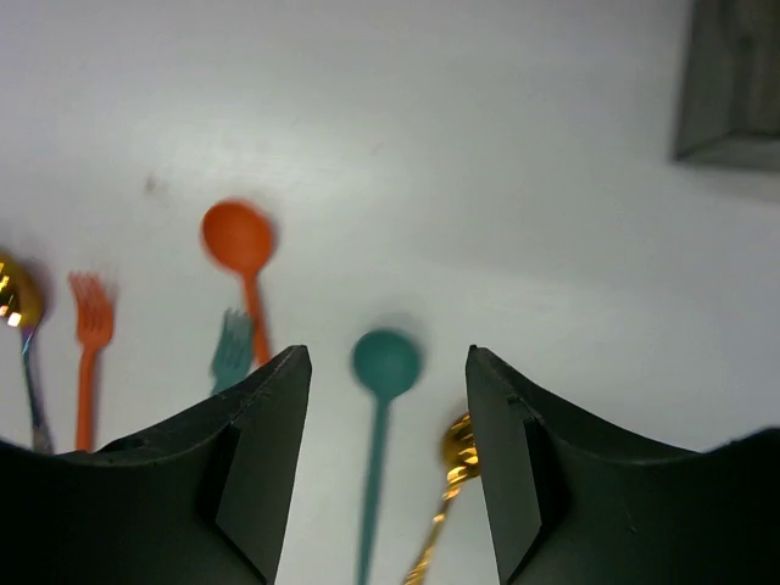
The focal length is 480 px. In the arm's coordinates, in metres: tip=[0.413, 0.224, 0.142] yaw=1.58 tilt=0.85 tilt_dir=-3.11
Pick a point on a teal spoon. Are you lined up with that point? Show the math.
Teal spoon: pixel (385, 358)
Where the gripper would land if lowered vertically: (397, 324)
Error right in the image ≈ -0.007 m
Error up in the image ≈ -0.019 m
Image right, in the arm's axes = (cos(yaw), sin(yaw)) = (cos(1.58), sin(1.58)) = (-0.009, 1.000)
Image up, in the arm's axes = (-sin(yaw), cos(yaw)) = (-1.000, -0.009)
Move = error right × image right + error up × image up = -0.007 × (-0.009, 1.000) + (-0.019) × (-1.000, -0.009) = (0.019, -0.007) m
Target = tip + move = (0.413, 0.224) + (0.019, -0.007) = (0.432, 0.217) m
Distance to move = √(0.019² + (-0.007)²) = 0.02025 m
Lined up (within 0.02 m)? 0.02025 ≥ 0.02, so no
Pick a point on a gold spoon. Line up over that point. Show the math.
Gold spoon: pixel (458, 450)
Where the gripper would land if lowered vertically: (397, 324)
Error right in the image ≈ 0.035 m
Error up in the image ≈ -0.073 m
Image right, in the arm's axes = (cos(yaw), sin(yaw)) = (cos(1.58), sin(1.58)) = (-0.009, 1.000)
Image up, in the arm's axes = (-sin(yaw), cos(yaw)) = (-1.000, -0.009)
Move = error right × image right + error up × image up = 0.035 × (-0.009, 1.000) + (-0.073) × (-1.000, -0.009) = (0.073, 0.036) m
Target = tip + move = (0.413, 0.224) + (0.073, 0.036) = (0.486, 0.260) m
Distance to move = √(0.073² + 0.036²) = 0.081 m
Lined up to begin with (within 0.02 m)? 0.081 ≥ 0.02, so no
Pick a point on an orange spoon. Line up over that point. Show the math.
Orange spoon: pixel (237, 232)
Where the gripper would land if lowered vertically: (397, 324)
Error right in the image ≈ -0.091 m
Error up in the image ≈ 0.055 m
Image right, in the arm's axes = (cos(yaw), sin(yaw)) = (cos(1.58), sin(1.58)) = (-0.009, 1.000)
Image up, in the arm's axes = (-sin(yaw), cos(yaw)) = (-1.000, -0.009)
Move = error right × image right + error up × image up = -0.091 × (-0.009, 1.000) + 0.055 × (-1.000, -0.009) = (-0.054, -0.091) m
Target = tip + move = (0.413, 0.224) + (-0.054, -0.091) = (0.359, 0.133) m
Distance to move = √((-0.054)² + (-0.091)²) = 0.106 m
Lined up to begin with (within 0.02 m)? 0.106 ≥ 0.02, so no
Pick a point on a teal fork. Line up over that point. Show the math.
Teal fork: pixel (232, 362)
Where the gripper would land if lowered vertically: (397, 324)
Error right in the image ≈ -0.099 m
Error up in the image ≈ -0.022 m
Image right, in the arm's axes = (cos(yaw), sin(yaw)) = (cos(1.58), sin(1.58)) = (-0.009, 1.000)
Image up, in the arm's axes = (-sin(yaw), cos(yaw)) = (-1.000, -0.009)
Move = error right × image right + error up × image up = -0.099 × (-0.009, 1.000) + (-0.022) × (-1.000, -0.009) = (0.023, -0.099) m
Target = tip + move = (0.413, 0.224) + (0.023, -0.099) = (0.436, 0.125) m
Distance to move = √(0.023² + (-0.099)²) = 0.102 m
Lined up to begin with (within 0.02 m)? 0.102 ≥ 0.02, so no
